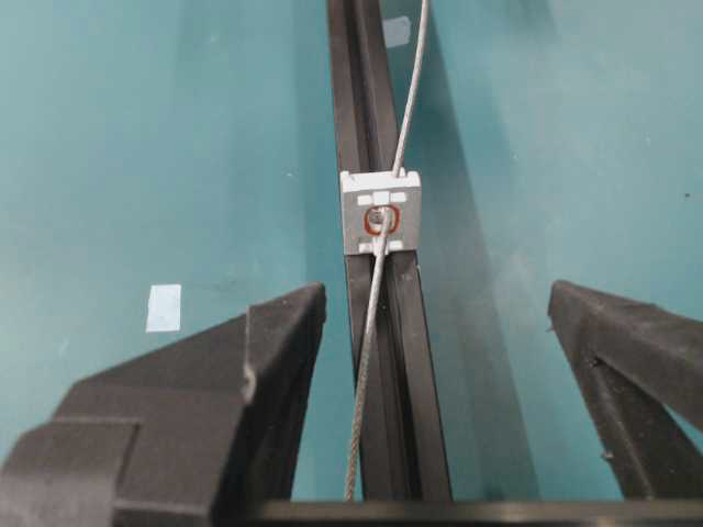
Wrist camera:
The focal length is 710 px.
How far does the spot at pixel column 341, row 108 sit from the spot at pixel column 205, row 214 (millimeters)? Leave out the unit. 63
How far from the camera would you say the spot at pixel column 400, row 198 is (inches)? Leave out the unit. 7.0
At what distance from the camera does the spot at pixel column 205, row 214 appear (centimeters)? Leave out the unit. 25.5
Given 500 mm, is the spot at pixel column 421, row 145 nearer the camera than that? yep
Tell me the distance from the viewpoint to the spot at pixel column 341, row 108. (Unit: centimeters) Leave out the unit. 22.9
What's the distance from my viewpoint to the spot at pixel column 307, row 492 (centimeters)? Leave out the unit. 19.7
